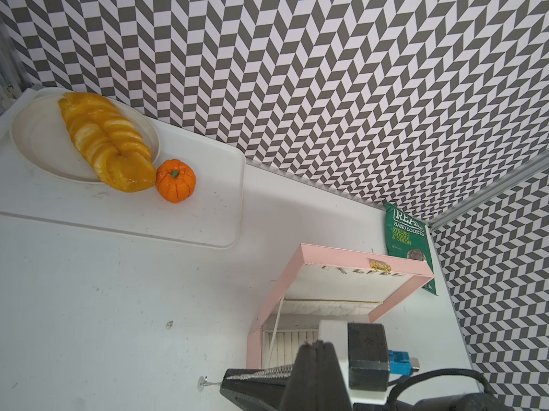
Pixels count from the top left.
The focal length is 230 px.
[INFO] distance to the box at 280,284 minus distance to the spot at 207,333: -0.06 m
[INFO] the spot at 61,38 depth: 0.46 m
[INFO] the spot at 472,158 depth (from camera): 0.60 m
